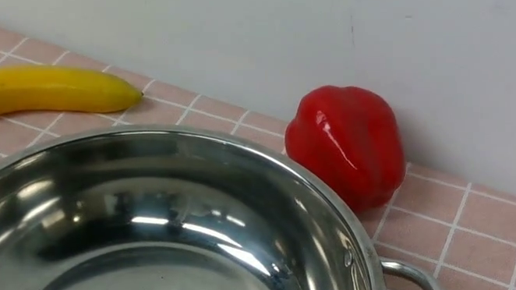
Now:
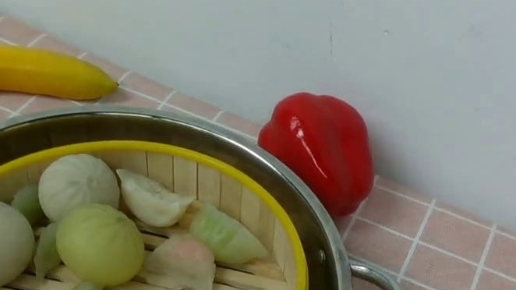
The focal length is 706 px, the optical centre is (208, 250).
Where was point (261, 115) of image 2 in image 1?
[287, 112]
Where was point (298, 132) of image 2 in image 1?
[324, 126]
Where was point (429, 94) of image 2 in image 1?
[456, 76]
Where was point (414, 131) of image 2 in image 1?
[443, 115]
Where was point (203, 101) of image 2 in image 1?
[227, 103]
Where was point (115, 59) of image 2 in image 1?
[138, 69]
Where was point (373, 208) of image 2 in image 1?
[408, 196]
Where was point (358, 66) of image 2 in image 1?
[381, 54]
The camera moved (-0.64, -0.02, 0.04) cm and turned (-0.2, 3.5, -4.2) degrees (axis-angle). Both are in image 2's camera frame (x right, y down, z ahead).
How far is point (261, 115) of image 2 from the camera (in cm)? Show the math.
Match in image 1: (287, 112)
Lens distortion: small
With the camera's turn undone = (287, 112) rotated by (0.2, -3.5, 4.2) degrees = (254, 115)
Shift in x = 254 - 261 = -7 px, too small to triangulate
Estimated depth ~ 61.5 cm
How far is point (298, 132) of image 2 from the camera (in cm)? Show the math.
Match in image 1: (324, 126)
Lens distortion: small
With the camera's turn undone = (324, 126) rotated by (0.2, -3.5, 4.2) degrees = (289, 132)
Shift in x = 289 - 298 = -9 px, too small to triangulate
Estimated depth ~ 50.2 cm
